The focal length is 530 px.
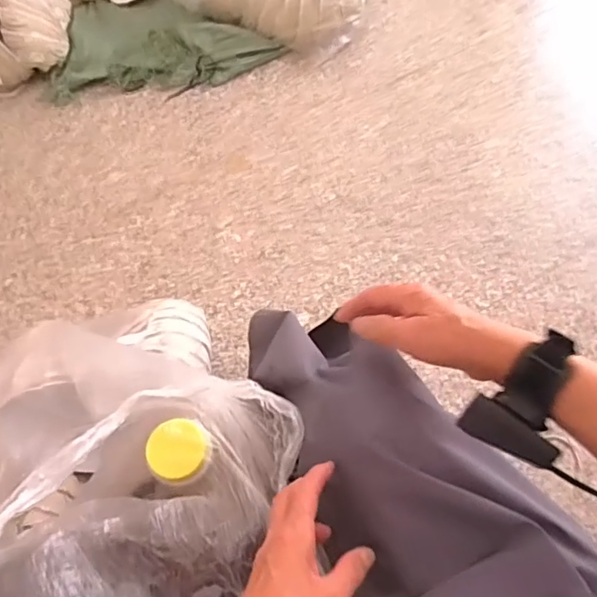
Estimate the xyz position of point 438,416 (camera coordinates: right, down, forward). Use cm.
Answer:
(11.7, 10.2, 44.4)

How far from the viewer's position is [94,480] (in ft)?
1.747

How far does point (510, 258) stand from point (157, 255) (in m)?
0.707

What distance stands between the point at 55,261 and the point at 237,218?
383mm

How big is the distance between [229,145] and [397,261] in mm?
481

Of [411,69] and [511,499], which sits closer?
[511,499]

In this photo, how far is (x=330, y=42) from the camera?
137.3 centimetres

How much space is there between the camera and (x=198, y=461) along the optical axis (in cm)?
48.6

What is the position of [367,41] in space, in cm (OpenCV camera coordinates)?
(17.0, -63.3, 140.4)

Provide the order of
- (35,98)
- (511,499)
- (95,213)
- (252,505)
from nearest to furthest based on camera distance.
1. (511,499)
2. (252,505)
3. (95,213)
4. (35,98)

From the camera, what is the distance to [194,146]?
4.071 ft

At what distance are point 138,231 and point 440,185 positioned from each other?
2.133 feet

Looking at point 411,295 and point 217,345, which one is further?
point 217,345

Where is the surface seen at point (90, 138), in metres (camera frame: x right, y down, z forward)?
(-0.485, -0.361, 1.263)

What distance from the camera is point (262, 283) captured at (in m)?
1.054

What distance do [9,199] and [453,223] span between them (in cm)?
94.7

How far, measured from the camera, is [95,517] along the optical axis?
437mm

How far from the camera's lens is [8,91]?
4.459ft

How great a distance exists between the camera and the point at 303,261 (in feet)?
3.532

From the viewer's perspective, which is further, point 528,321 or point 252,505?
point 528,321

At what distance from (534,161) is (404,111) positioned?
31.4 cm

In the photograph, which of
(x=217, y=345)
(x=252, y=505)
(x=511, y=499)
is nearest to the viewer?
(x=511, y=499)

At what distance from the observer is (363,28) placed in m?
1.427
